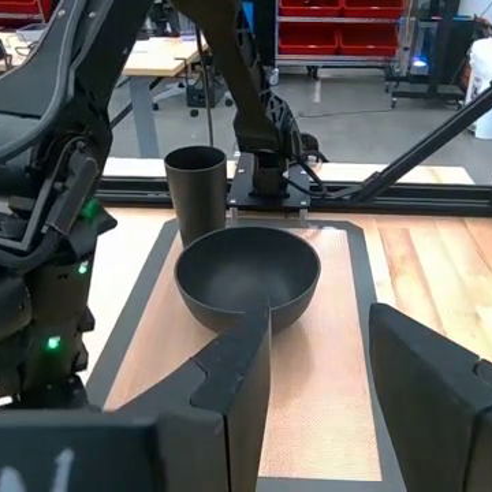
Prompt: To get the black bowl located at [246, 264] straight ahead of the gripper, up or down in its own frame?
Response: Down.

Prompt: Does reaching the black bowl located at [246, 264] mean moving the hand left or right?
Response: left

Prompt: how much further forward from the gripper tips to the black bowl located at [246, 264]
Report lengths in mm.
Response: Approx. 389 mm.

